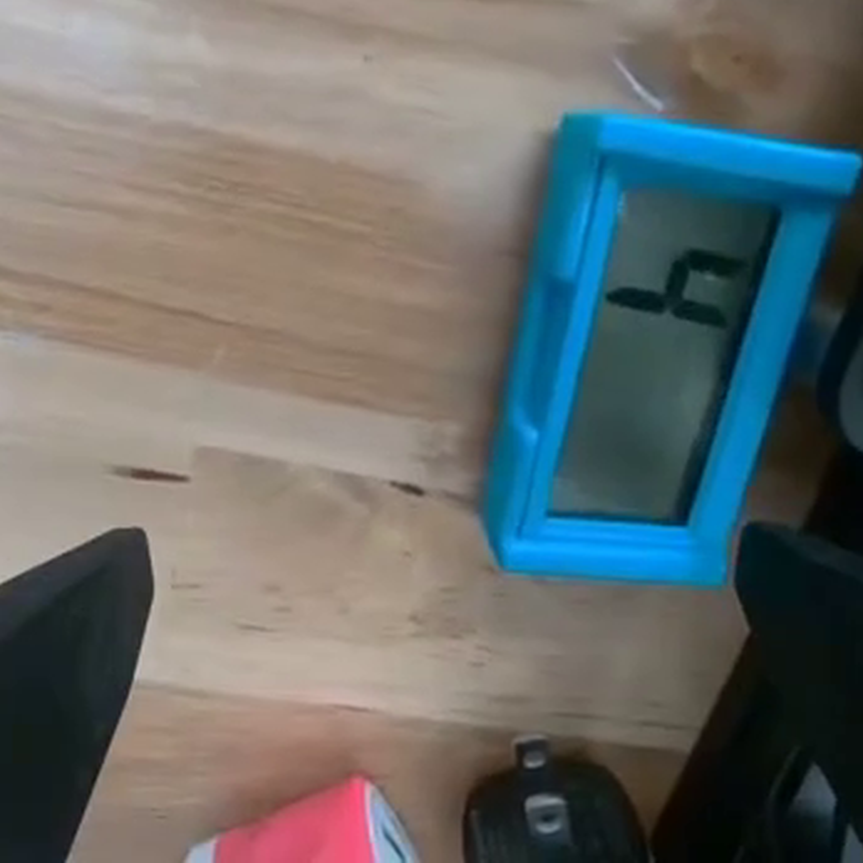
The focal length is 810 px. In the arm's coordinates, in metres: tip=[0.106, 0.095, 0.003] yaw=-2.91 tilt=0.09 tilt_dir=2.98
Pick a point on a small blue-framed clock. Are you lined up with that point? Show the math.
Small blue-framed clock: at (655, 343)
Going straight down, the gripper lands at: (441, 484)
Gap right in the image: about 0.028 m
Gap up in the image: about 0.025 m
Image right, in the arm's axes = (cos(yaw), sin(yaw)) = (cos(-2.91), sin(-2.91)) = (-0.973, -0.230)
Image up, in the arm's axes = (-sin(yaw), cos(yaw)) = (0.230, -0.973)
Move = gap right * image right + gap up * image up = 0.028 * (-0.973, -0.230) + 0.025 * (0.230, -0.973) = (-0.021, -0.031) m
Target = tip + move = (0.106, 0.095) + (-0.021, -0.031) = (0.085, 0.064) m
Distance to move = sqrt((-0.021)^2 + (-0.031)^2) = 0.037 m
Lined up (within 0.02 m)? 0.037 >= 0.02, so no
